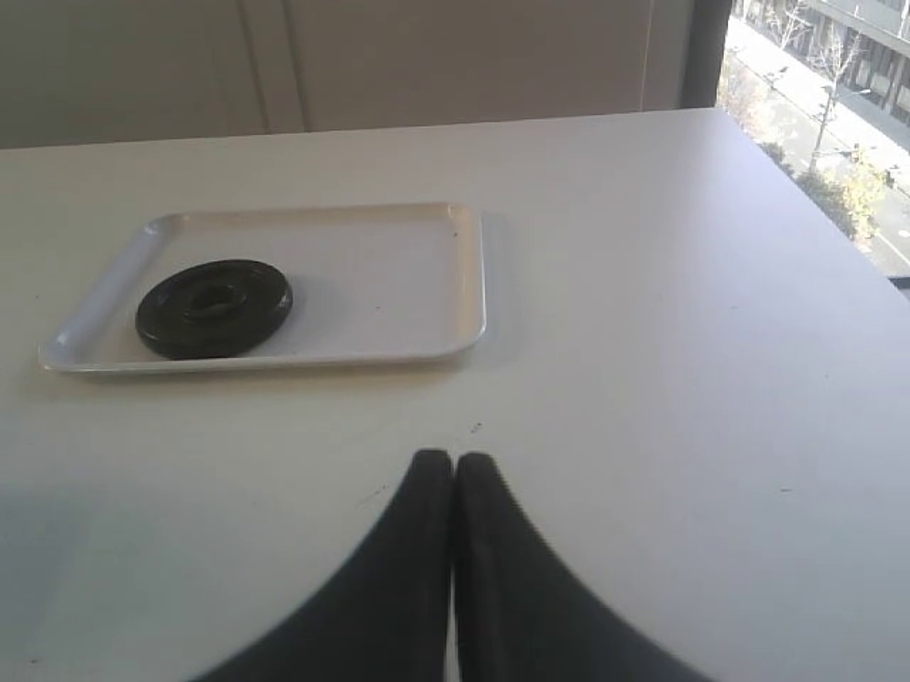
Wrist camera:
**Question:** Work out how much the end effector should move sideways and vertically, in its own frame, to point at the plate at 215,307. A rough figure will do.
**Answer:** Move 14 centimetres to the left and 7 centimetres down.

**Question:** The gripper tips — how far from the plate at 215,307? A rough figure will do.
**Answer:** Looks like 34 centimetres.

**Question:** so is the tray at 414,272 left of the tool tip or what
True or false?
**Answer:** True

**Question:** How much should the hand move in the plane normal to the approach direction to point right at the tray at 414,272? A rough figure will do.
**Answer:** To center the tray at 414,272 on the tool axis, the gripper moves 2 centimetres to the left and 7 centimetres down.

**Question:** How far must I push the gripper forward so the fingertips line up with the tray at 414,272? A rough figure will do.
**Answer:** 35 centimetres ahead.

